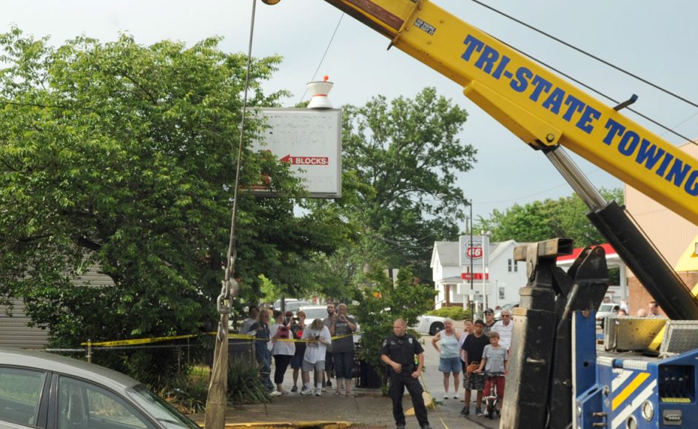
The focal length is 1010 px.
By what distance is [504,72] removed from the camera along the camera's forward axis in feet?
30.4

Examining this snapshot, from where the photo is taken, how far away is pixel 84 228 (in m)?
16.8

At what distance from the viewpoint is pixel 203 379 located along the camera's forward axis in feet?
56.7

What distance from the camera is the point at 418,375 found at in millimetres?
15471

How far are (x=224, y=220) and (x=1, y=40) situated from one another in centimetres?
554

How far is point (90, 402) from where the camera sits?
7.28 m

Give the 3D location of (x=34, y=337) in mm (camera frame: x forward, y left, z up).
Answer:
(30562, 9789, -3832)

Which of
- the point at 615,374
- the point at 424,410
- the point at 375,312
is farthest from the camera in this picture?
the point at 375,312

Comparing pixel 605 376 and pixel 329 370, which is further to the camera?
pixel 329 370

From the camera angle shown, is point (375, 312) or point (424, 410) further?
point (375, 312)

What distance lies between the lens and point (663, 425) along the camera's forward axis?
7555 mm

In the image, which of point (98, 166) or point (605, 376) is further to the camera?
point (98, 166)

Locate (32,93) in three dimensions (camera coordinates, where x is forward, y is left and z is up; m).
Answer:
(17.48, 5.60, 2.15)

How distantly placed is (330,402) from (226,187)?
469 cm

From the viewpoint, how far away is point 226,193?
17.6 meters

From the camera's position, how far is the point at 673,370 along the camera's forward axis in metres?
7.69

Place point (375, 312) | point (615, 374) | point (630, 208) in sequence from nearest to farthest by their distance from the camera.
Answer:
point (615, 374) < point (375, 312) < point (630, 208)

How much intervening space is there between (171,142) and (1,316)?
15796 millimetres

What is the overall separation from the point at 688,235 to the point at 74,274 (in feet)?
92.4

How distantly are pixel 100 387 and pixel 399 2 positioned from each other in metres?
4.45

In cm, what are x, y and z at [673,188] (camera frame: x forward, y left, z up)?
(923, -283, 22)

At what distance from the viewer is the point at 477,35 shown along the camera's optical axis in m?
9.32

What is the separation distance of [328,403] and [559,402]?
1078 centimetres
